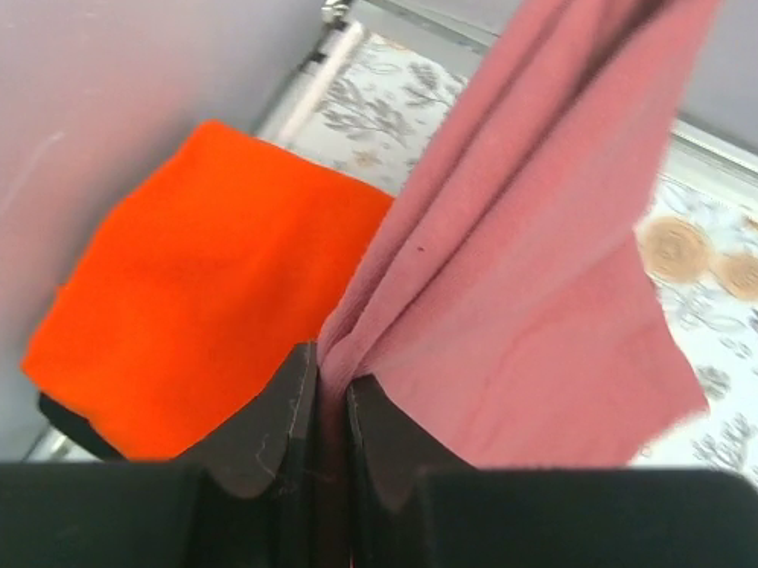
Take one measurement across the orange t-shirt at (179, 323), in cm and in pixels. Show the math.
Actual span ≈ 19.2 cm
Endpoints: (105, 439), (290, 153)
Span in the image = √((290 − 105)² + (439 − 153)²) = 341 px
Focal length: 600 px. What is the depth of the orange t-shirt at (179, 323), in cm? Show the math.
Distance from the camera = focal length × actual span ÷ span in the image = 600 × 19.2 ÷ 341 = 33.8 cm
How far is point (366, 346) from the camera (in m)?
0.135
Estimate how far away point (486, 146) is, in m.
0.141
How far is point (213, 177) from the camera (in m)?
0.351
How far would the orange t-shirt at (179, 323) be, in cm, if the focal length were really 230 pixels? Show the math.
Distance from the camera = focal length × actual span ÷ span in the image = 230 × 19.2 ÷ 341 = 13.0 cm
